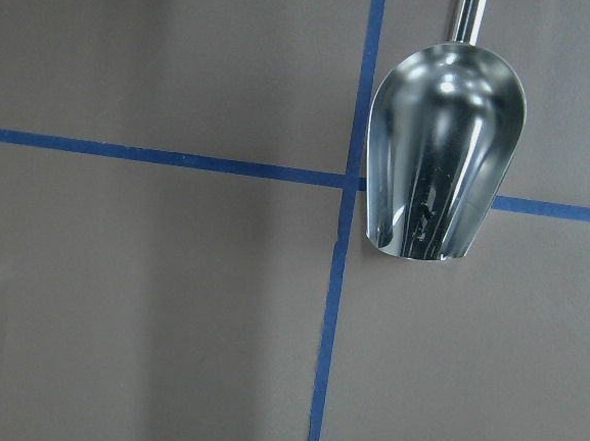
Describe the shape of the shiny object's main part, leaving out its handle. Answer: It is a curved, hollow form with a rounded back that narrows toward a flatter open front edge.
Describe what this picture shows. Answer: A shiny metal scoop lies on a gray surface marked with crossing blue lines, with its handle running out of the top of the view.
depth of the metal scoop at (444, 149)
In cm, please. Roughly is fine. Write numbers in words. Answer: Thirty-one centimetres
